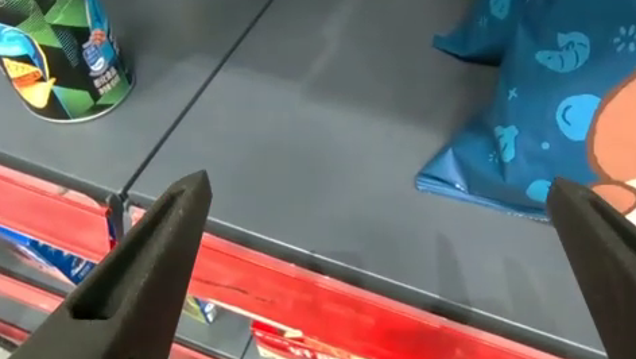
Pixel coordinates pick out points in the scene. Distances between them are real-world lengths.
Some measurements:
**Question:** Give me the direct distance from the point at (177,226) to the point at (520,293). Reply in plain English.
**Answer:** Roughly 18.1 cm in a straight line.

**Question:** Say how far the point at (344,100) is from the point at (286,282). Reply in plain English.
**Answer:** 13.0 cm

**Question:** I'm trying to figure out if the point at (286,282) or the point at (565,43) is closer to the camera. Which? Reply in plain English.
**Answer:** I'd say the point at (565,43).

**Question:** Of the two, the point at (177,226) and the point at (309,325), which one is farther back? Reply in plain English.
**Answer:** The point at (309,325) is further away.

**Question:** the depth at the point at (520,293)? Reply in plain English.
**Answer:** About 21.4 cm.

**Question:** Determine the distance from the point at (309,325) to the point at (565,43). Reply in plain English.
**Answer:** It's about 18.2 cm.

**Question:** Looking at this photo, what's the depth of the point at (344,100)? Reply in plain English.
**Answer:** Estimated at 29.6 cm.

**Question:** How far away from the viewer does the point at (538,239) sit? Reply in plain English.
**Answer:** About 23.1 cm.

